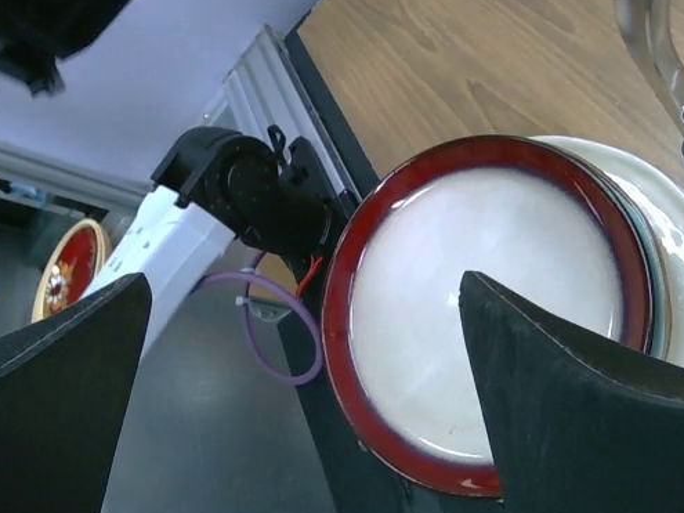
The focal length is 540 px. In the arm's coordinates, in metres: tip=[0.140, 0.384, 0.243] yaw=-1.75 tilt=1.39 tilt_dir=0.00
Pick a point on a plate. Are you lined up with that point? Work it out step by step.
Plate: at (505, 206)
Spot straight below the gripper: (602, 376)
Gap right in the image ≈ -0.017 m
Gap up in the image ≈ 0.093 m
Image right, in the arm's axes = (cos(yaw), sin(yaw)) = (cos(-1.75), sin(-1.75)) = (-0.178, -0.984)
Image up, in the arm's axes = (-sin(yaw), cos(yaw)) = (0.984, -0.178)
Move = gap right × image right + gap up × image up = -0.017 × (-0.178, -0.984) + 0.093 × (0.984, -0.178) = (0.095, 0.000) m
Target = tip + move = (0.140, 0.384) + (0.095, 0.000) = (0.235, 0.384) m
Length of the move = √(0.095² + 0.000²) = 0.095 m
Lined up (within 0.02 m)? 0.095 ≥ 0.02, so no
